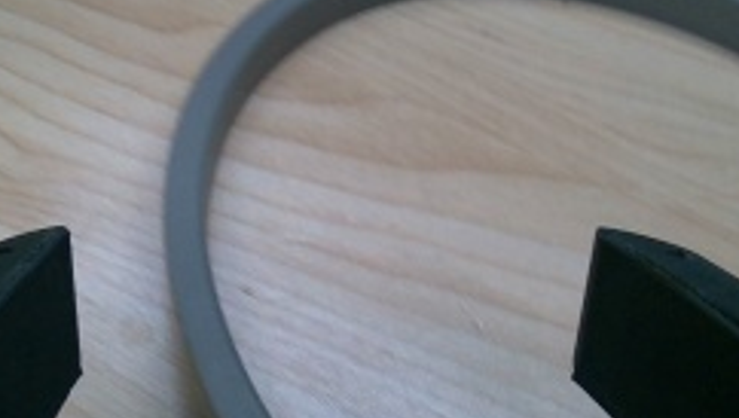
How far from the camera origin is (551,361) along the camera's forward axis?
0.460 feet

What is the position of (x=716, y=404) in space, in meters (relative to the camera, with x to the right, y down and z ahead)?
(0.035, 0.020, 0.074)

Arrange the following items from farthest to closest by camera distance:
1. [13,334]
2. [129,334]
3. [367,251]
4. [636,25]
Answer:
[636,25] > [367,251] > [129,334] > [13,334]

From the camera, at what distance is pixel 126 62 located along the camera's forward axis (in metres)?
0.17

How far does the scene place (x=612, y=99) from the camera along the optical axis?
196mm

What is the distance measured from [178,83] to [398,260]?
0.239 ft

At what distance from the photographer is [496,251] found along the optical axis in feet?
0.51

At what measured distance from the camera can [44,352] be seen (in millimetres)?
77

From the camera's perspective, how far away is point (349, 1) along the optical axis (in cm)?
19.1

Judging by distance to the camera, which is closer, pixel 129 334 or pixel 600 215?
pixel 129 334

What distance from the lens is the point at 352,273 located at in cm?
14.3

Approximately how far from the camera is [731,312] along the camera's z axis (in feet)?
0.24

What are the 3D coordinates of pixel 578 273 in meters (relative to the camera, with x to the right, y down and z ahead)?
(0.046, 0.014, 0.156)

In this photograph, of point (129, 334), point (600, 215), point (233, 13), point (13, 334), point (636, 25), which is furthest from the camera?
point (636, 25)

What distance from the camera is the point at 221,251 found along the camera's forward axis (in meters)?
0.14

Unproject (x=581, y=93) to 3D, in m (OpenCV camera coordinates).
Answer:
(0.058, -0.032, 0.195)

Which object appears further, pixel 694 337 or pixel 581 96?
pixel 581 96

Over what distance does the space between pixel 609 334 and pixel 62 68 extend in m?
0.14

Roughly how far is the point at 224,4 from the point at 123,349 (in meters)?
0.11

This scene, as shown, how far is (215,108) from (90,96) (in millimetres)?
39

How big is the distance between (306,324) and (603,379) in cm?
5.9

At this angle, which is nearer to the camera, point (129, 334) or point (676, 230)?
point (129, 334)
